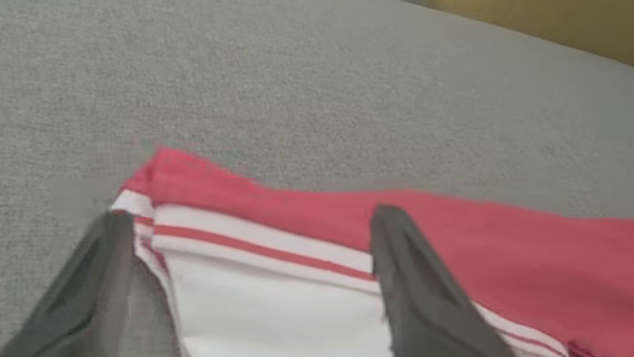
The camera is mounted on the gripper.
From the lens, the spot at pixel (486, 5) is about 72 centimetres away.
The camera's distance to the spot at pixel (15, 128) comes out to 22 centimetres.
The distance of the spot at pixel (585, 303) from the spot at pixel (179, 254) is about 18 centimetres.
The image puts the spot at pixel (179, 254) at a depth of 21 centimetres.
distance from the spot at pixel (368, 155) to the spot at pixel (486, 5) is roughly 49 centimetres
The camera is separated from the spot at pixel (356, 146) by 30 centimetres.
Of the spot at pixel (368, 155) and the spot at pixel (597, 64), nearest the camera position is the spot at pixel (368, 155).
